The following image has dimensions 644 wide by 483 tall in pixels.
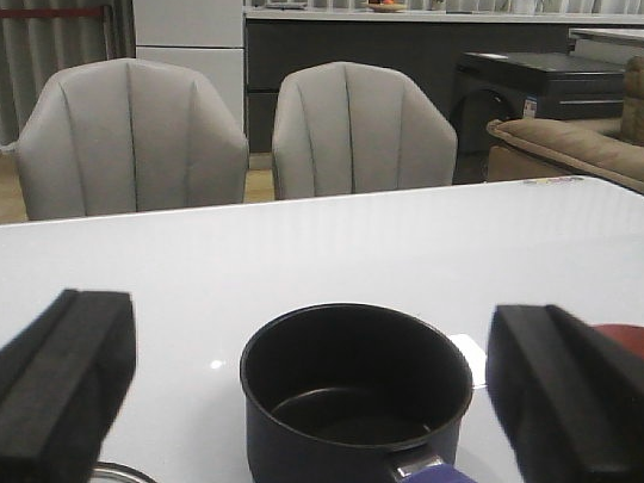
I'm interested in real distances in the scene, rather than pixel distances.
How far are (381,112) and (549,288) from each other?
2.690 feet

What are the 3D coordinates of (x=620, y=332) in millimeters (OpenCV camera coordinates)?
(281, 85, 565)

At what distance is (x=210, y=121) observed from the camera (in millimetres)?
1310

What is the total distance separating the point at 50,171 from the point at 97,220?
0.39m

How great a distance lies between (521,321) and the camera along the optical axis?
9.9 centimetres

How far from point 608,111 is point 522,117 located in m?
0.30

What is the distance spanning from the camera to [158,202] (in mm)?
1370

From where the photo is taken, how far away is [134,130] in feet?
4.35

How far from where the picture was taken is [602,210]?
1012 mm

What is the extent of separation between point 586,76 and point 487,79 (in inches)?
15.47

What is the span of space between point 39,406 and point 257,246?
74.7 cm

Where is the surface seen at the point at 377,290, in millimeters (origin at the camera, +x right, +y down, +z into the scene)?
(68, 60, 725)

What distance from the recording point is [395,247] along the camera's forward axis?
84.1cm

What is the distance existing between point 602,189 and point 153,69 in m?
1.00

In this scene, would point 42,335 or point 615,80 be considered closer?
point 42,335

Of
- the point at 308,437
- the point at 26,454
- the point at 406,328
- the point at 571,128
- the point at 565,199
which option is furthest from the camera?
the point at 571,128

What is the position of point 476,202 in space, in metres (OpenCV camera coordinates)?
(0.270, -0.069, 1.025)

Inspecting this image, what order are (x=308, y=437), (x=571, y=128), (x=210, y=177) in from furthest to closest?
1. (x=571, y=128)
2. (x=210, y=177)
3. (x=308, y=437)

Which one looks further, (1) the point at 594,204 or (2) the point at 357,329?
(1) the point at 594,204

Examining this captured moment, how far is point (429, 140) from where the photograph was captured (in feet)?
4.72

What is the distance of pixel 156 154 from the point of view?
133.7 centimetres

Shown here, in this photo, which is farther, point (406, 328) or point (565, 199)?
point (565, 199)

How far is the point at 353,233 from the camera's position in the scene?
87.9 cm
